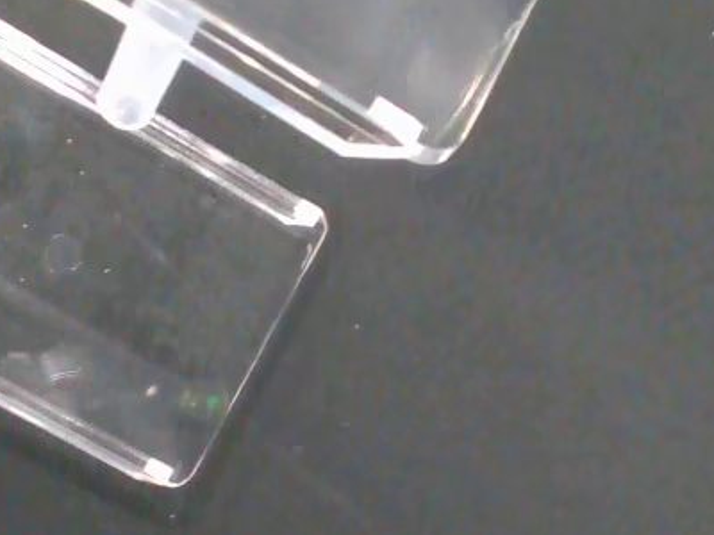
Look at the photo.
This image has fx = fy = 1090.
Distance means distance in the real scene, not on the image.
Q: Give me the direct distance from the spot at (195, 159) to the spot at (404, 343). Roughly is fine. Say it as you would aloud.
A: Eighty-six millimetres
Q: Quick one: depth of the spot at (79, 20)? Roughly is fine. Say it as you would aloud.
A: Three hundred forty-three millimetres
Q: What's the as-the-crow-flies distance from the spot at (36, 75) to the spot at (579, 241)? Roughly is fine. Say it as you would aloud.
A: One hundred eighty-three millimetres
Q: Give the depth of the spot at (604, 521) relative to the camera. Roughly is fine. Say it as you would aloud.
A: Three hundred thirty-six millimetres
Q: how far away is the spot at (579, 241) from the camera in this shot
Roughly is fine. Say it as you would aloud.
A: Three hundred seventy-three millimetres
Q: camera to the spot at (404, 343) distance pls
Roughly is fine. Say it as you would aloud.
A: Three hundred thirty-seven millimetres
Q: How much is the distance from the spot at (79, 20) to the spot at (572, 275)? Roughly is fine. Say it as you would aloud.
A: One hundred seventy-eight millimetres
Q: Range to the spot at (572, 275)? Roughly is fine. Say it as you would aloud.
A: Three hundred sixty-six millimetres
